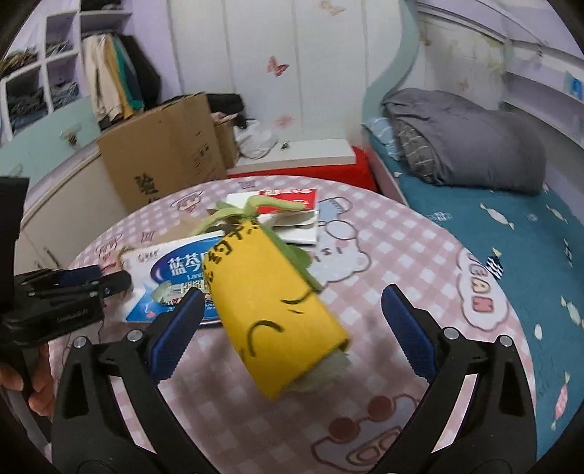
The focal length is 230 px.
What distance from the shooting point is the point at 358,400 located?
0.100 m

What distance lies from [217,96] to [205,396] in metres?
1.292

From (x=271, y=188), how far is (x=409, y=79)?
132.1 cm

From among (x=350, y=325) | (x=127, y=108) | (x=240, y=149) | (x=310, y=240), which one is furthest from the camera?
(x=240, y=149)

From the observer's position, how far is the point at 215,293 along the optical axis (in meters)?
0.113

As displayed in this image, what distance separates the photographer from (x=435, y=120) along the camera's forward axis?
70.1cm

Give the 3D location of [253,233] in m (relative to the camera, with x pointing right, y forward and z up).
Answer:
(-0.022, 0.123, -0.005)

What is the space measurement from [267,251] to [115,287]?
0.143 meters

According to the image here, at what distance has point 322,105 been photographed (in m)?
1.205

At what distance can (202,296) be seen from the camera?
10.2 centimetres

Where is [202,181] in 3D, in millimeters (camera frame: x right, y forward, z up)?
(-369, 848, 173)

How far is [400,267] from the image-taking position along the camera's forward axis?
0.571 ft

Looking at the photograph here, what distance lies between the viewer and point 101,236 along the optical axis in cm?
26.4

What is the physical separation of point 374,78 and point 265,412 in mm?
1454

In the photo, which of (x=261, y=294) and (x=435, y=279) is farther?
(x=435, y=279)

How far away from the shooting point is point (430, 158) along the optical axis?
0.692 meters

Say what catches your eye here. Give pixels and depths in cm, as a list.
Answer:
- yellow plush toy (274, 310): 9.4 cm

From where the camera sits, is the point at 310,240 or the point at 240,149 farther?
the point at 240,149
